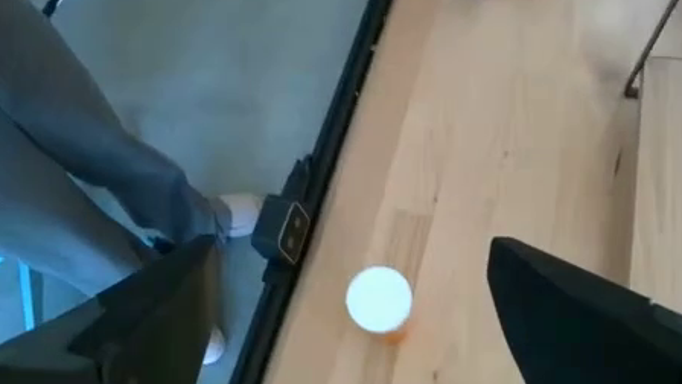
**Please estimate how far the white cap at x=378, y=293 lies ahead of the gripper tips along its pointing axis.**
19.9 cm

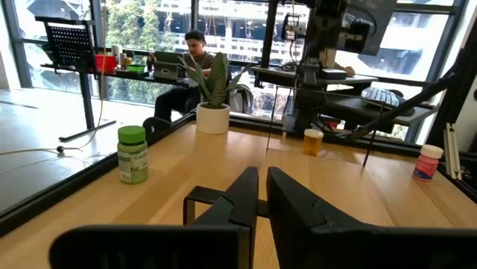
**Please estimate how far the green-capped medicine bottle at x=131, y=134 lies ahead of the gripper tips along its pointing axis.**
28.6 cm

